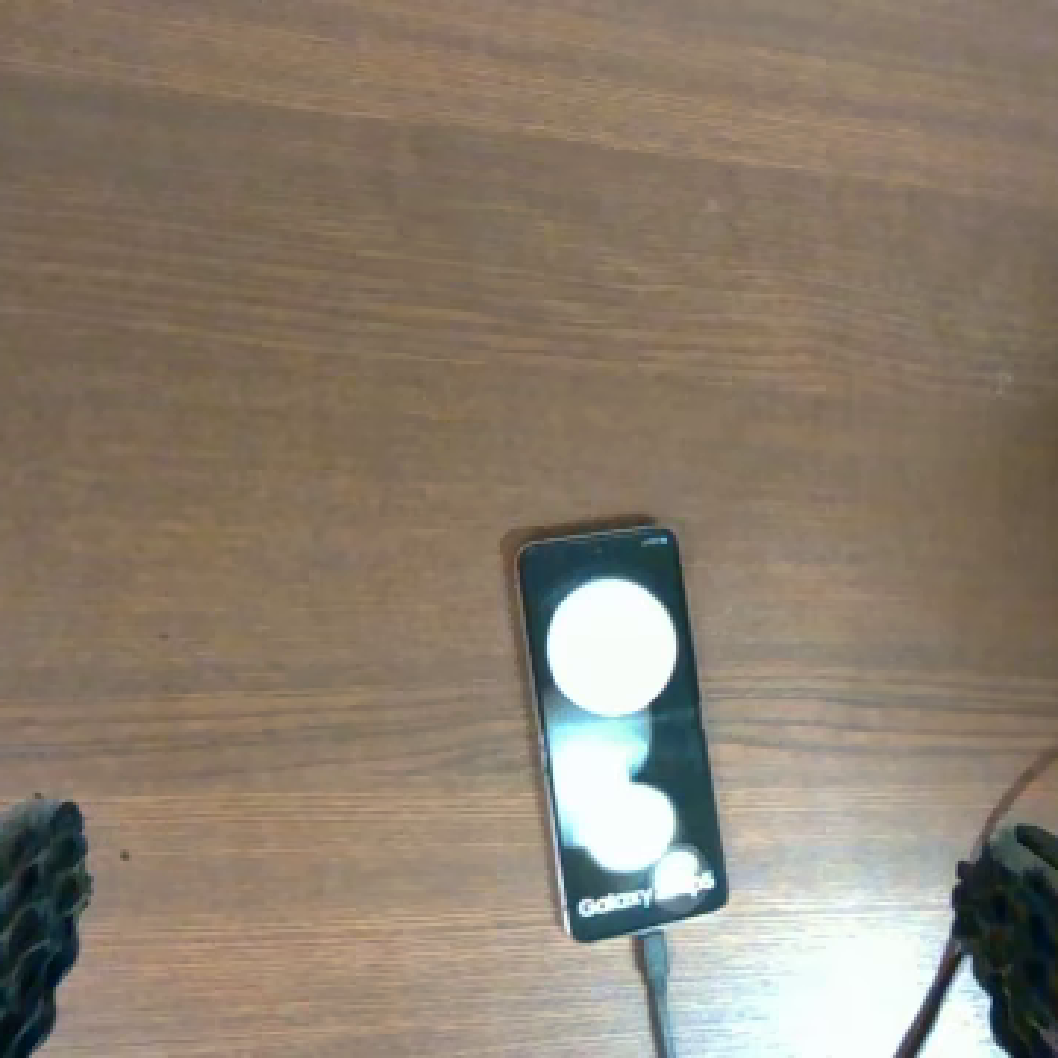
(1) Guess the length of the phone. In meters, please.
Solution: 0.166 metres
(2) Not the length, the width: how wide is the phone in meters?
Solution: 0.070 metres
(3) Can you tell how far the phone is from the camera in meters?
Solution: 0.402 metres
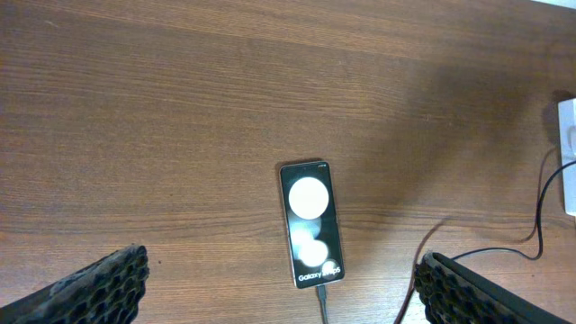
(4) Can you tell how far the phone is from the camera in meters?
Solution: 0.402 metres
